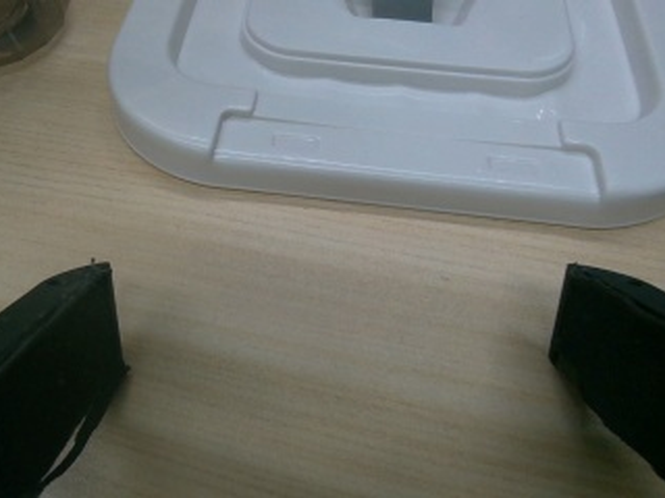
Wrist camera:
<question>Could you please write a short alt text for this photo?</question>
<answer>Two dark gripper fingers above a light wood-grain surface, with a white plastic lid-like object in front of them.</answer>
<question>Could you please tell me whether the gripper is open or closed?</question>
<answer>It is open.</answer>
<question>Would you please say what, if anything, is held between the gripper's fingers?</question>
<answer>Nothing is held between the gripper's fingers.</answer>
<question>Check: the surface at (541, 57) nearer than 20 cm to camera? True or false?</question>
<answer>True.</answer>
